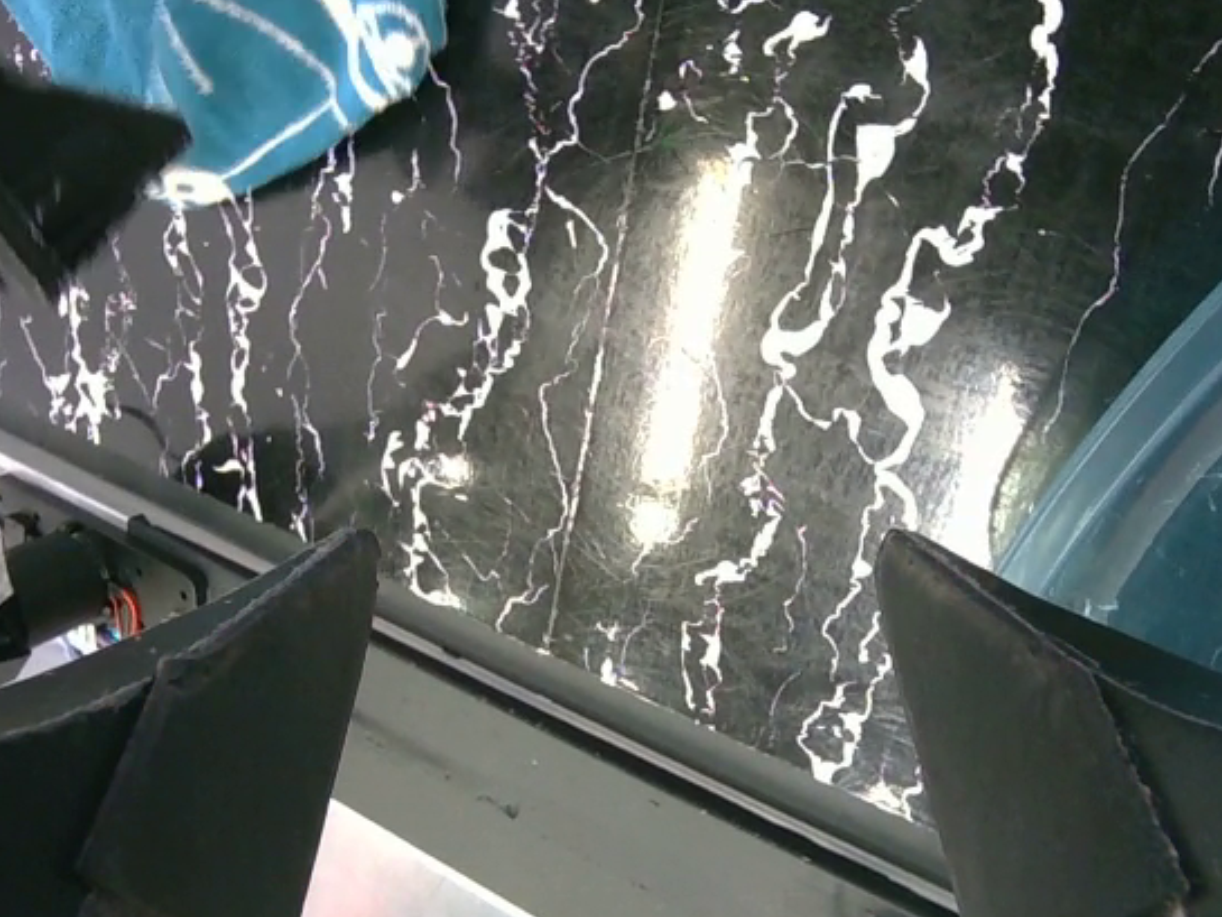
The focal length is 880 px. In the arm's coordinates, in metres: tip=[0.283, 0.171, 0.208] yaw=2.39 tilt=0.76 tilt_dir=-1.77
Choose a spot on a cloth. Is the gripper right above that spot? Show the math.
Cloth: pixel (263, 12)
Where the gripper would land: (870, 370)
Error right in the image ≈ -0.228 m
Error up in the image ≈ 0.134 m
Image right, in the arm's axes = (cos(yaw), sin(yaw)) = (cos(2.39), sin(2.39)) = (-0.731, 0.683)
Image up, in the arm's axes = (-sin(yaw), cos(yaw)) = (-0.683, -0.731)
Move = error right * image right + error up * image up = -0.228 * (-0.731, 0.683) + 0.134 * (-0.683, -0.731) = (0.075, -0.254) m
New position = tip + move = (0.283, 0.171) + (0.075, -0.254) = (0.358, -0.083) m
Distance to move = sqrt(0.075^2 + (-0.254)^2) = 0.265 m
Lined up (within 0.02 m)? 0.265 >= 0.02, so no
